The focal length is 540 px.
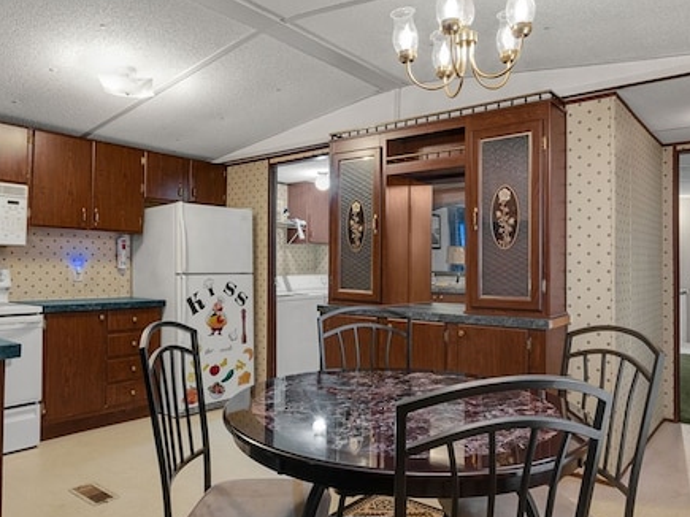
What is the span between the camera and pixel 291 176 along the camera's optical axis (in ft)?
20.2

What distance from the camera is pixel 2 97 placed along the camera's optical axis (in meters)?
3.44

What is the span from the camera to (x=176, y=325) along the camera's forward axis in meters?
2.03

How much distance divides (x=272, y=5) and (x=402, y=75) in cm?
127

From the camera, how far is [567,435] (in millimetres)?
1094

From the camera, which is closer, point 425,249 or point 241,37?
point 241,37

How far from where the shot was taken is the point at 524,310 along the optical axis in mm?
3164

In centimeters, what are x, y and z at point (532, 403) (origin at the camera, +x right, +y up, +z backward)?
(62, -48, -180)

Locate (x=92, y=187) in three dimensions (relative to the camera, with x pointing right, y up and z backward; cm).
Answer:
(-200, 56, -426)

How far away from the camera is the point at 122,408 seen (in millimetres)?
4261

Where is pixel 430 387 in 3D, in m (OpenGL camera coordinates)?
(0.31, -0.47, -1.96)

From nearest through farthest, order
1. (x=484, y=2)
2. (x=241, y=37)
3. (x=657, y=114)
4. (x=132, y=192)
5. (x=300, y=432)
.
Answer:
(x=300, y=432) < (x=484, y=2) < (x=241, y=37) < (x=657, y=114) < (x=132, y=192)

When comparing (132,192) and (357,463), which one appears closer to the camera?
(357,463)

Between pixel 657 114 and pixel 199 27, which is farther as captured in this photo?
pixel 657 114

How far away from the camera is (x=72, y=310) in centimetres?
390

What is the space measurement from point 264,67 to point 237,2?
0.80 metres

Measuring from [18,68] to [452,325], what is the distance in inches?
116

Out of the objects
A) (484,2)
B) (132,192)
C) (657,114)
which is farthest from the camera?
(132,192)

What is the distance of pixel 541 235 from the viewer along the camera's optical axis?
123 inches

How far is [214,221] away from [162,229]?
1.44ft

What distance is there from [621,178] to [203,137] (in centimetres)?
312

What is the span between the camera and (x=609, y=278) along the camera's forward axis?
3159 mm

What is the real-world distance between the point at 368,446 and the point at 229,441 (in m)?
2.74
